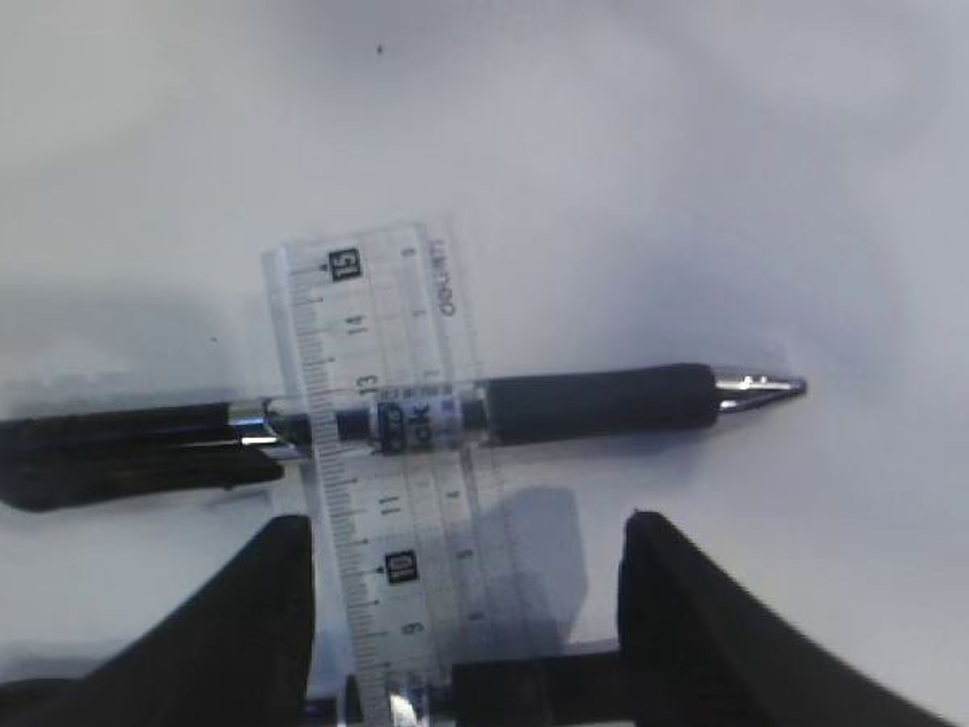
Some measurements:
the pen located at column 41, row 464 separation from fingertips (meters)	0.072
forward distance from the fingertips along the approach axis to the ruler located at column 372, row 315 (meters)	0.024
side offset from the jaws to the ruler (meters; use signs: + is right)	-0.016
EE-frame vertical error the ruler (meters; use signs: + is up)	+0.033
